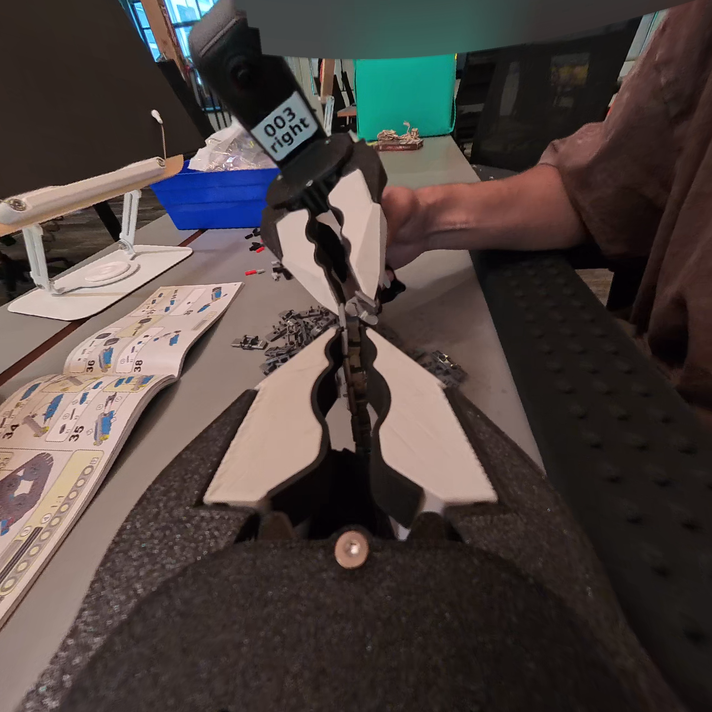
nearer of the spot at pixel (536,118) and the blue bin at (216,196):
the blue bin at (216,196)
distance between the open instruction booklet at (115,366) and the white stand at (96,269):
28.4 centimeters
the white stand at (96,269) vs the grey table at (216,385) closest:
the grey table
depth of the open instruction booklet at (115,366):
29.9 centimeters
the spot at pixel (25,655) distance to camera:
14.9 centimeters
the spot at pixel (51,309) compared to the spot at pixel (696,296), nearer:
the spot at pixel (696,296)
